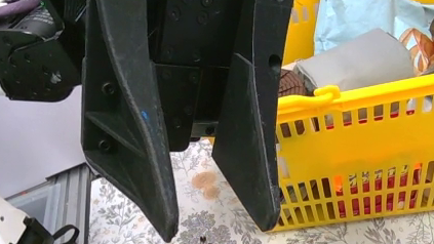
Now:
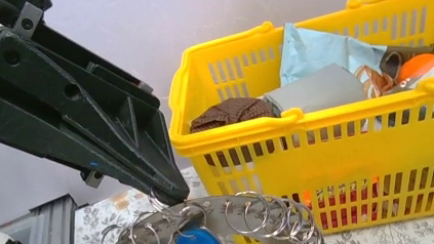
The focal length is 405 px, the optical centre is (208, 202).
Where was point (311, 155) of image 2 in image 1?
[346, 137]
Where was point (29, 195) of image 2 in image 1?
[45, 163]
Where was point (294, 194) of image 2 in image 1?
[324, 178]
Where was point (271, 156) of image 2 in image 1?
[300, 138]
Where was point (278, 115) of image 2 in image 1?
[311, 92]
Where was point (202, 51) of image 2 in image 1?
hidden
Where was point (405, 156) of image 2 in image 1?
out of view
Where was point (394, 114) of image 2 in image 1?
out of view
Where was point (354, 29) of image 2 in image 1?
out of view
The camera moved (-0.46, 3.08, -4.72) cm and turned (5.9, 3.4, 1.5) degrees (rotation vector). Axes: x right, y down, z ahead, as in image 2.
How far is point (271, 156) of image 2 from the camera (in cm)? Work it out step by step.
Match in image 1: (300, 138)
Lens distortion: small
With the camera's turn undone = (300, 138) rotated by (-5.9, -3.4, -1.5) degrees = (273, 179)
Parallax in y = 179 - 156 = 23 px
Pixels from centre = 179 - 202 = -23 px
Depth = (focal length * move down - pixels from centre * move ahead) / parallax = (405 * 3.08 - (-23) * (-4.72)) / 23 = (1247.4 - 108.56) / 23 = 1138.84 / 23 = 49.5 cm
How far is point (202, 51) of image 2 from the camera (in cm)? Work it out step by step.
Match in image 1: hidden, so can't triangulate
Estimated depth ≈ 70.4 cm
